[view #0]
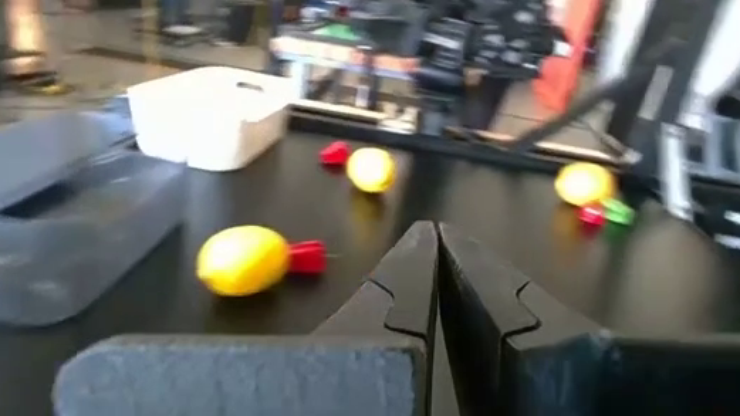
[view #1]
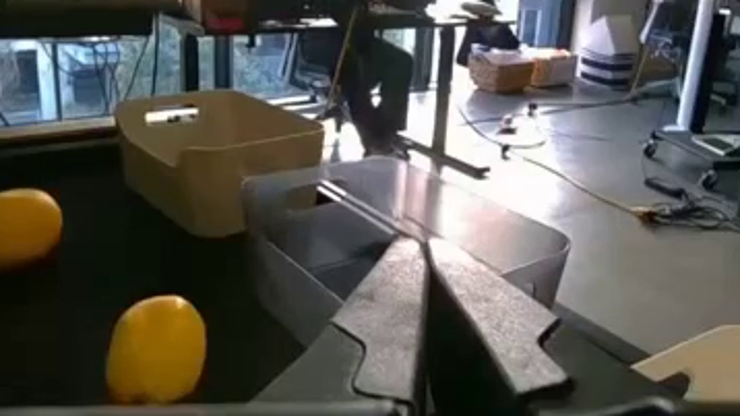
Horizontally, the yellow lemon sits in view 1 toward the left.
